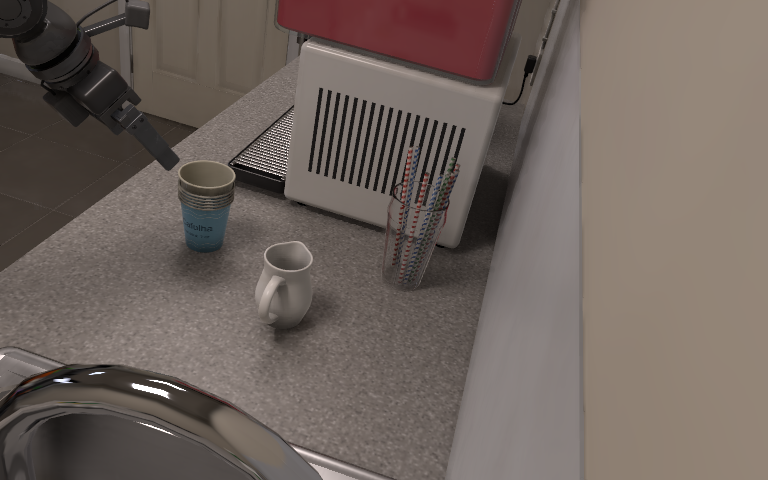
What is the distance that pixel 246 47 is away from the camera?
9.738ft

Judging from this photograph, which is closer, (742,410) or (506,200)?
(742,410)

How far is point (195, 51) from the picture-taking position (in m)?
3.052

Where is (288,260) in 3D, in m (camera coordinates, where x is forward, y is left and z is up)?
(0.855, 0.127, -0.027)

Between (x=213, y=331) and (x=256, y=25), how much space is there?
93.34 inches

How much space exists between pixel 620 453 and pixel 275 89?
4.703 feet

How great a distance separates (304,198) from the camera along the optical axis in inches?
42.65

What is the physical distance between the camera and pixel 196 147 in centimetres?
121.6

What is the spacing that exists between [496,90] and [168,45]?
2.542 metres

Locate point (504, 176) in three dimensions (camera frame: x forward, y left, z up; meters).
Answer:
(1.362, -0.255, 0.134)

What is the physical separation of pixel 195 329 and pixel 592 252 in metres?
0.626

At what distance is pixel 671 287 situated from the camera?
0.610 feet

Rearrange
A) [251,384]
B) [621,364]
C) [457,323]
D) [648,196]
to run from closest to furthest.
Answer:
[621,364]
[648,196]
[251,384]
[457,323]

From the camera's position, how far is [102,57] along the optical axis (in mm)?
3181

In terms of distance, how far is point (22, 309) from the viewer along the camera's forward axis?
795 millimetres

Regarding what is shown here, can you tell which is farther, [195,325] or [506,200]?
[506,200]

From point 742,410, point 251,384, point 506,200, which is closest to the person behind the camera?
point 742,410

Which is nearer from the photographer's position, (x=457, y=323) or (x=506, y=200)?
(x=457, y=323)

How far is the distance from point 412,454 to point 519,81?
2265 millimetres

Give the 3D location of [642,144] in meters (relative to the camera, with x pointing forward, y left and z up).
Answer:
(0.274, -0.110, 0.041)

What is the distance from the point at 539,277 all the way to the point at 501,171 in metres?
0.958

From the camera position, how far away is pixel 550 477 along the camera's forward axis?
249 mm

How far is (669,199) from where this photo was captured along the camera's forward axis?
0.213m
